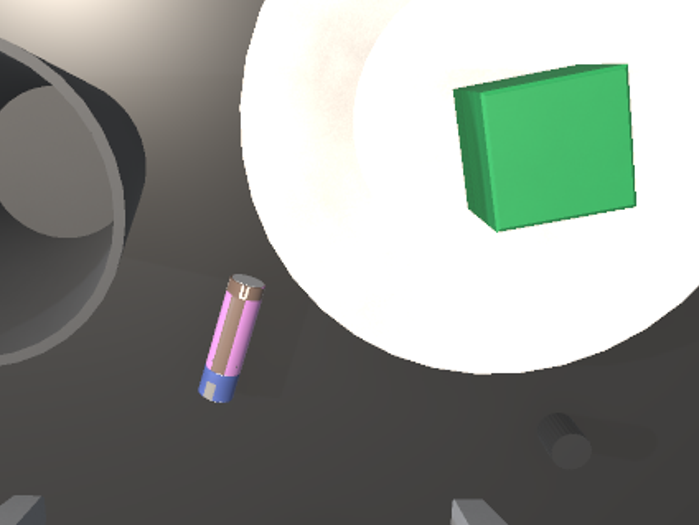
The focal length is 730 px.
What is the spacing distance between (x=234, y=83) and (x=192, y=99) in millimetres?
17

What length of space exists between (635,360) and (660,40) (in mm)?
123

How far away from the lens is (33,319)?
21.0cm

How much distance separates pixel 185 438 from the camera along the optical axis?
30.3 cm

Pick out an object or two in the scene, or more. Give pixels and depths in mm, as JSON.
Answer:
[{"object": "cube", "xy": [548, 146], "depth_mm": 232}, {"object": "plate", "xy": [488, 14], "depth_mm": 264}, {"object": "battery", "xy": [231, 337], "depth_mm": 277}]

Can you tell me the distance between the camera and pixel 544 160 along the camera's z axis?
0.766 ft

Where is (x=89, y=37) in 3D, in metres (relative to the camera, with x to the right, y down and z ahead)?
(-0.094, -0.082, 0.260)

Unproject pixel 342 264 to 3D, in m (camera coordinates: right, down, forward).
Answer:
(-0.003, 0.001, 0.271)

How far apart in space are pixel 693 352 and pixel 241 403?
0.604 feet

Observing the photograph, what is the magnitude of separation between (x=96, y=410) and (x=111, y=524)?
0.055m

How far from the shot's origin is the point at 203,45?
263mm

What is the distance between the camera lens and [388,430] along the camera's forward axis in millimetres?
307

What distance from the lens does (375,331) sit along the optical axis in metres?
0.272

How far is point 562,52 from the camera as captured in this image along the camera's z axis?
0.883ft

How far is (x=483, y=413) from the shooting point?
30.8 cm
